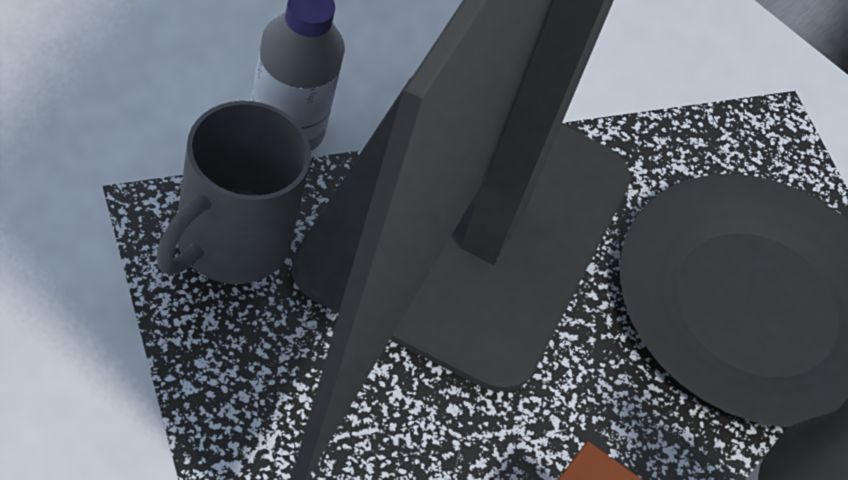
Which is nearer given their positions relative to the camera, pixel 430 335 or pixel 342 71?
pixel 430 335

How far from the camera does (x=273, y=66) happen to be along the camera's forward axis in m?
1.054

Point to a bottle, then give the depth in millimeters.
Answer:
(301, 65), 1048 millimeters

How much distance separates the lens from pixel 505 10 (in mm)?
735

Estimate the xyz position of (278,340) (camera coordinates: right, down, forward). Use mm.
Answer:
(-90, 62, 1036)

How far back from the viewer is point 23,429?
97.0 centimetres

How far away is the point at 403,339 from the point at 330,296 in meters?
0.053

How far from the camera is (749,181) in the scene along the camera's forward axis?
116.6 centimetres

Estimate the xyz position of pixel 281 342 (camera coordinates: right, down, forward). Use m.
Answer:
(-0.088, 0.063, 1.036)

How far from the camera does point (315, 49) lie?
3.429 ft

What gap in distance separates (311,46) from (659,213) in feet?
0.880

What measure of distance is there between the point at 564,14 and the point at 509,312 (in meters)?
0.238

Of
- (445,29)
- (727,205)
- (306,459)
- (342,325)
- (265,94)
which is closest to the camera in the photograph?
(445,29)

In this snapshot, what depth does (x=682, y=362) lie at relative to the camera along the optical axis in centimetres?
107.1

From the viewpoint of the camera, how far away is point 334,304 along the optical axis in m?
1.049

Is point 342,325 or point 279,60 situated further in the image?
point 279,60

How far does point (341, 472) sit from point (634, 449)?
0.613 feet

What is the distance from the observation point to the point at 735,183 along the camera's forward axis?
116.3 centimetres

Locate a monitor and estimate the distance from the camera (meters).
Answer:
(425, 187), 0.769 meters
